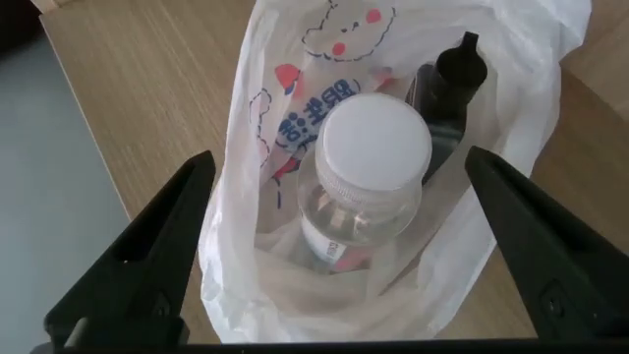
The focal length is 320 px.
Question: Which one is closer up, the surface at x=262, y=25 or the surface at x=102, y=114? Reply in plain English.
Answer: The surface at x=262, y=25 is closer to the camera.

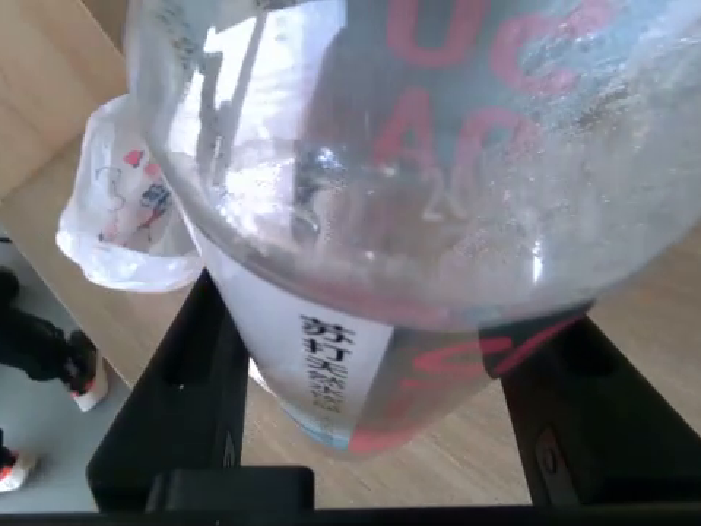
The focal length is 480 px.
Question: Which one is closer up, the surface at x=0, y=157 or the surface at x=654, y=344? Reply in plain English.
Answer: The surface at x=654, y=344 is closer to the camera.

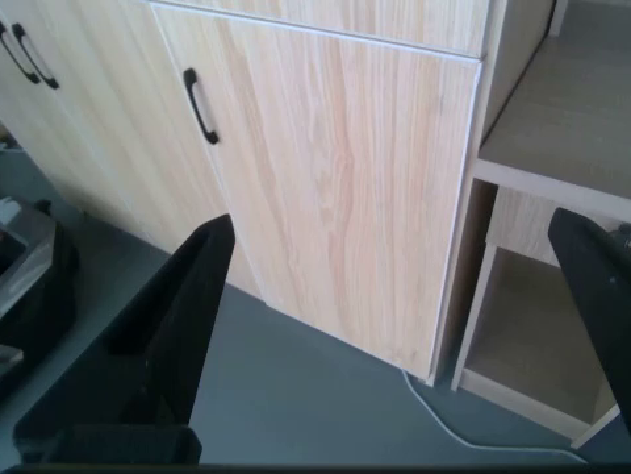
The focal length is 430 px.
Question: Which one is closer up, the surface at x=630, y=375 or the surface at x=317, y=433? Reply in plain English.
Answer: The surface at x=630, y=375 is closer to the camera.

